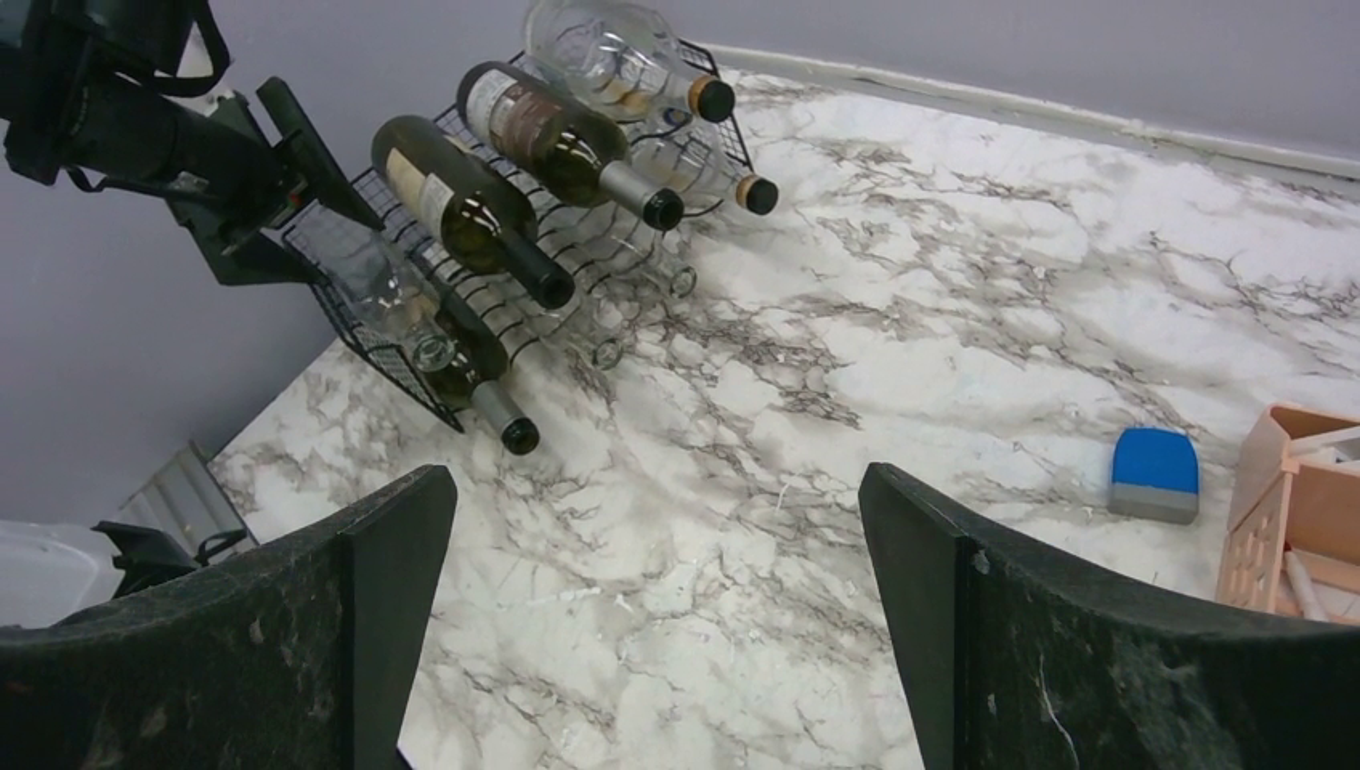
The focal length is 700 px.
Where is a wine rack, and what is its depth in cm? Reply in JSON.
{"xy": [493, 292], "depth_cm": 71.3}
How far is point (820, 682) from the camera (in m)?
0.420
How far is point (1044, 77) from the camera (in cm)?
60.9
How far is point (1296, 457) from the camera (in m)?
0.325
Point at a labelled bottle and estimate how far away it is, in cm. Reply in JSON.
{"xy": [682, 159], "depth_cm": 61.7}
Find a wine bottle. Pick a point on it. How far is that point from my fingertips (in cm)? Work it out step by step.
Where the fingertips would meet: at (659, 478), depth ≈ 14.9 cm
Wine bottle: at (563, 143), depth ≈ 52.4 cm
Ahead = object depth - fingertip depth = 52.4 - 14.9 = 37.5 cm
Right of the fingertips ≈ -8.5 cm
Down from the fingertips ≈ -20.4 cm
Straight-line distance = sqrt(ahead^2 + right^2 + down^2) = sqrt(37.5^2 + (-8.5)^2 + (-20.4)^2) = 43.5 cm
